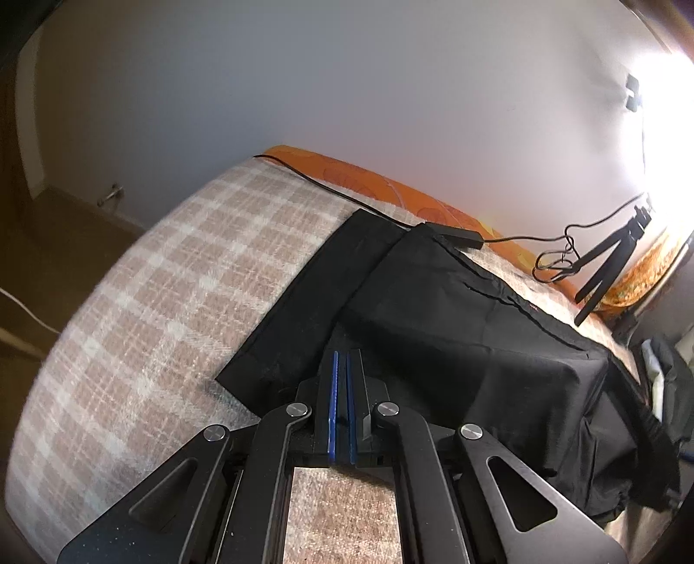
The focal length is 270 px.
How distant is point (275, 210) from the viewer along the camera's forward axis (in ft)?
0.731

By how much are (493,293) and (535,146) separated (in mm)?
221

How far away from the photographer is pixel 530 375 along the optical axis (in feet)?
0.520

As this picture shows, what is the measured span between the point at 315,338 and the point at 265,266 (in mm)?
64

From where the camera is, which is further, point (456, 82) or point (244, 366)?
point (456, 82)

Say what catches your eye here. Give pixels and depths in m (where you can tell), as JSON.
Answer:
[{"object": "black adapter", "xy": [455, 234], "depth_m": 0.256}, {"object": "tangled cable", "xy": [555, 260]}, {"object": "orange sheet", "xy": [390, 182], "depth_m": 0.335}]

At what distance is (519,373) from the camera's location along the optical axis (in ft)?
0.518

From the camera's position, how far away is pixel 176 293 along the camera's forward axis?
0.474 ft

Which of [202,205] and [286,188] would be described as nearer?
[202,205]

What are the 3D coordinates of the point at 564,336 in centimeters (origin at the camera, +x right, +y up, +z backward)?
(24.2, -5.2, -21.5)

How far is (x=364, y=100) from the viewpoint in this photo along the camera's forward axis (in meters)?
0.274

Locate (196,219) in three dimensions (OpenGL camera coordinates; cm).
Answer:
(-11.9, 5.6, -19.0)

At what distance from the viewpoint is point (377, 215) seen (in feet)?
0.846

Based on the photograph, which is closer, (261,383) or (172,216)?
(261,383)

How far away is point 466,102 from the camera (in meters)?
0.239

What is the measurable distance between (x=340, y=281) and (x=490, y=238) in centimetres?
25.4

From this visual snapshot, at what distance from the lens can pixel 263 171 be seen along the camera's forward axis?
262 millimetres

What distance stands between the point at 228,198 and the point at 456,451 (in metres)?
0.243
